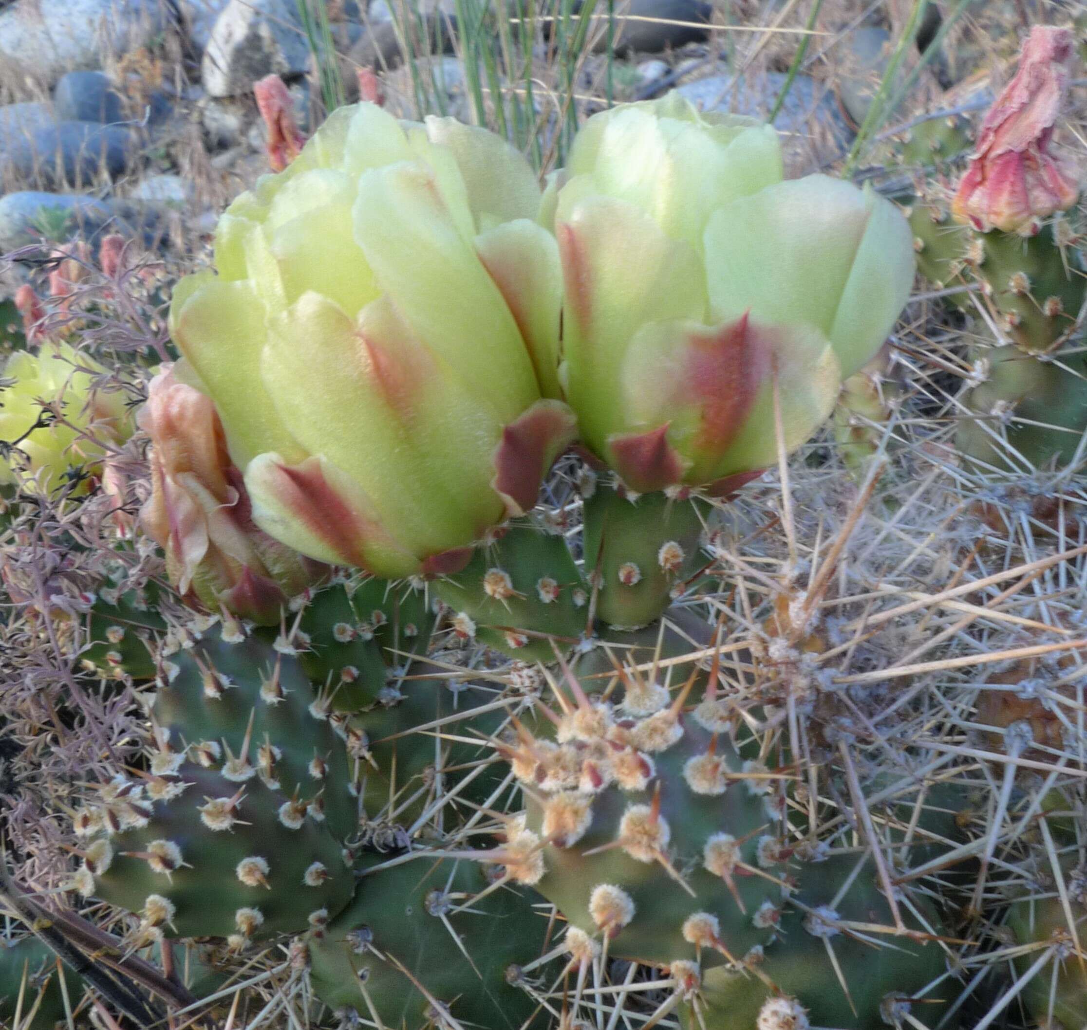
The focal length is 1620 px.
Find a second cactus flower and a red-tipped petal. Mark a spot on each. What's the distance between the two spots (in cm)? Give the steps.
Second cactus flower: pixel (711, 290), depth ≈ 18.2 cm
Red-tipped petal: pixel (322, 515), depth ≈ 18.2 cm
Difference across the image ≈ 5.0 cm
Depth difference = 18.2 − 18.2 = 0.0 cm
Distance = √(difference across the image² + depth difference²) = √(5.0² + 0.0²) = 5.0 cm
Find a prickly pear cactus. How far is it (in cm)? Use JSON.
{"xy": [211, 855], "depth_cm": 20.4}
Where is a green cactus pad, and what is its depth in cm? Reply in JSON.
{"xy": [656, 830], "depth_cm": 17.8}
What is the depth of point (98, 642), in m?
0.264
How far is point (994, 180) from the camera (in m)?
0.298
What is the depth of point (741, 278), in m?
0.180
